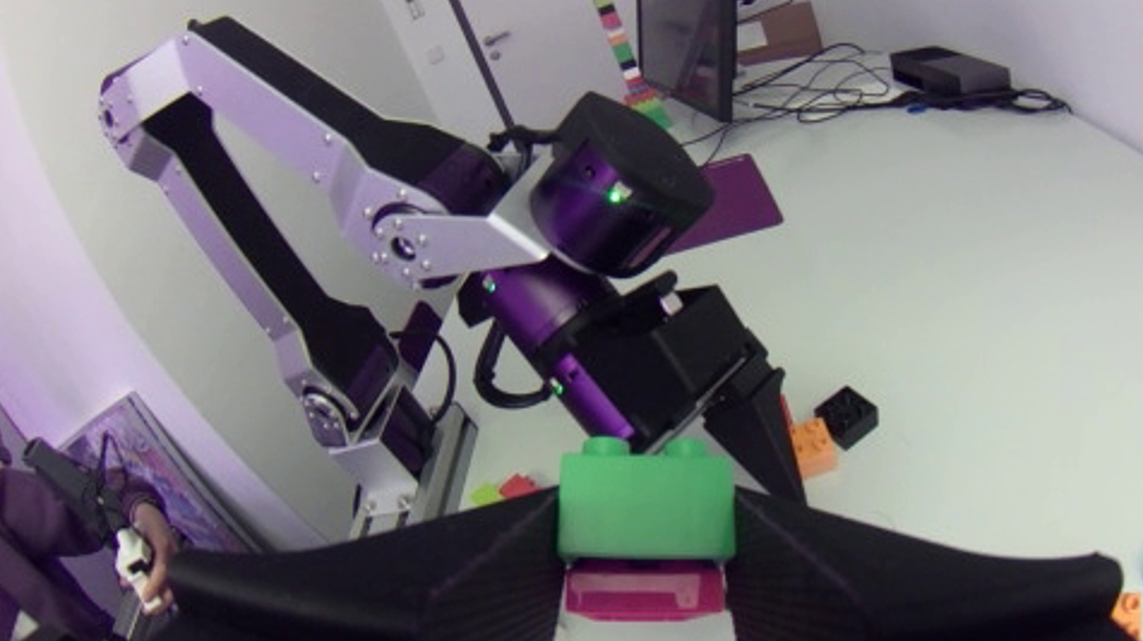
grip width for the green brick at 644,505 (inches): 0.7
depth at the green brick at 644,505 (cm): 9.5
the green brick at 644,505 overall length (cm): 3.1
